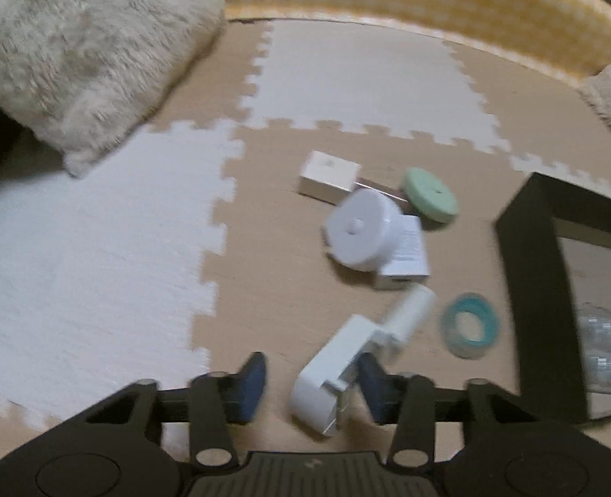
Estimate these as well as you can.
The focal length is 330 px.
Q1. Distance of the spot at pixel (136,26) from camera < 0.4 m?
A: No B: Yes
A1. B: Yes

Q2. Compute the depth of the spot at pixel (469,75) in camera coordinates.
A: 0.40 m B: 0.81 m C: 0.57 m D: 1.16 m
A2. A: 0.40 m

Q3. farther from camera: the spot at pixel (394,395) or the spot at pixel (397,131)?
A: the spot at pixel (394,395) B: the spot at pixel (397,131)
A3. B: the spot at pixel (397,131)

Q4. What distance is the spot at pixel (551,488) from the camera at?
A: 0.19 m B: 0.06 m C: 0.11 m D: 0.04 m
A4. D: 0.04 m

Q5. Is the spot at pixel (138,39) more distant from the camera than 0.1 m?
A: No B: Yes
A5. B: Yes

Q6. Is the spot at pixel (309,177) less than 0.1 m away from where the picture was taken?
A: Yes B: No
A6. B: No

